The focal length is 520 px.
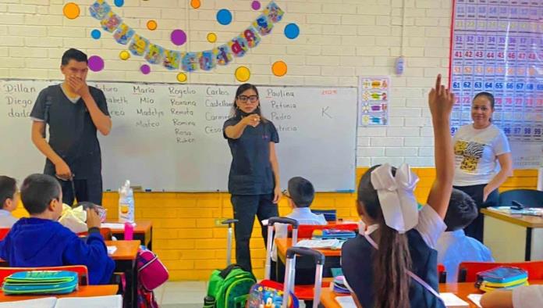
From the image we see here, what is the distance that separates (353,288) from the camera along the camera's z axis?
1.70 meters

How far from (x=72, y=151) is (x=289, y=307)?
254cm

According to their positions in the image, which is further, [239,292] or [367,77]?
[367,77]

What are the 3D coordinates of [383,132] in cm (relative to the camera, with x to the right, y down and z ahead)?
(105, -20, 485)

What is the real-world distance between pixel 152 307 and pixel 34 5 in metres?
2.78

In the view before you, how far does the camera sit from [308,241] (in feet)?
9.50

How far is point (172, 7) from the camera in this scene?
4508mm

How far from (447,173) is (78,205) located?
247cm

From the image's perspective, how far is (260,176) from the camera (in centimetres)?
411

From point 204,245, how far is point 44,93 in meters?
1.88

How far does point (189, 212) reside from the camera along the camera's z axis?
466 centimetres

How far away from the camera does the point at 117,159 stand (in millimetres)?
4535

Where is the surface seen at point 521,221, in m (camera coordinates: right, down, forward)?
(1.76, 0.47, 3.64)

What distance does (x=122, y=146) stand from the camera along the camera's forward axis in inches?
179

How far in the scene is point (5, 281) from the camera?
1.98 metres

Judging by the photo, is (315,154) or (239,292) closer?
(239,292)

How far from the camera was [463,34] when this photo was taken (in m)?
4.88

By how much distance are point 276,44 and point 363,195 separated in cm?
323

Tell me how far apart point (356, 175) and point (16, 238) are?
3.18 m

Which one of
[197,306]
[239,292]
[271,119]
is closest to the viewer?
[239,292]

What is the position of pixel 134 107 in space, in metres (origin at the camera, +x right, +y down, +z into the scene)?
(-1.19, -0.40, 4.50)

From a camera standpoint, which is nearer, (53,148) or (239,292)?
(239,292)

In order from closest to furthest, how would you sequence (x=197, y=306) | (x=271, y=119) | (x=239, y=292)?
(x=239, y=292)
(x=197, y=306)
(x=271, y=119)
